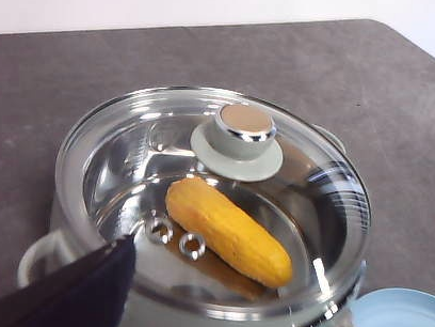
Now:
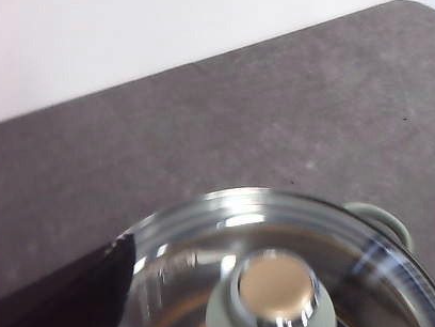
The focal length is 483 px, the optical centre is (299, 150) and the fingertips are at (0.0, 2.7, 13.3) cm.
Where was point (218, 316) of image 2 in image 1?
[200, 140]
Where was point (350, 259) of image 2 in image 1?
[296, 154]
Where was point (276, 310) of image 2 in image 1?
[243, 131]
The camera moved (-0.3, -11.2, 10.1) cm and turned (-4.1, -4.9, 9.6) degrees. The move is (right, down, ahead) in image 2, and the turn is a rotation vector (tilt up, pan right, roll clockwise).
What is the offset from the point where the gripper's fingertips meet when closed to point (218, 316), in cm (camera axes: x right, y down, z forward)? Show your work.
In image 1: (200, 140)
Lens distortion: small
Corrected for the turn = (200, 140) rotated by (4.1, 4.9, -9.6) degrees = (239, 119)
Disparity in y = 119 − 316 = -197 px
Pixels from centre = 119 − 150 = -31 px
Depth = (focal length × move down − pixels from centre × move ahead) / disparity = (483 × (-11.2) − (-31) × 10.1) / (-197) = (-5409.6 − (-313.1)) / (-197) = -5096.5 / (-197) = 25.9 cm
Right of the camera = (x − centre x) × depth / focal length = (218 − 299) × 25.9 / 483 = -4.3 cm
Down from the camera = (y − centre y) × depth / focal length = (316 − 150) × 25.9 / 483 = 8.9 cm
From the fingertips = (right, down, depth) − fingertips = (-4.3, 8.9, 25.9) − (0.0, 2.7, 13.3) = (-4.3, 6.2, 12.6) cm
Between the fingers? no
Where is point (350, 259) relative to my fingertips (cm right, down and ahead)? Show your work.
In image 1: (296, 154)
Lens distortion: small
Corrected for the turn = (296, 154) rotated by (4.1, 4.9, -9.6) degrees = (335, 116)
Disparity in y = 116 − 259 = -143 px
Pixels from centre = 116 − 150 = -34 px
Depth = (focal length × move down − pixels from centre × move ahead) / disparity = (483 × (-11.2) − (-34) × 10.1) / (-143) = (-5409.6 − (-343.4)) / (-143) = -5066.2 / (-143) = 35.4 cm
Right of the camera = (x − centre x) × depth / focal length = (350 − 299) × 35.4 / 483 = 3.7 cm
Down from the camera = (y − centre y) × depth / focal length = (259 − 150) × 35.4 / 483 = 8.0 cm
From the fingertips = (right, down, depth) − fingertips = (3.7, 8.0, 35.4) − (0.0, 2.7, 13.3) = (3.7, 5.3, 22.1) cm
Between the fingers? no
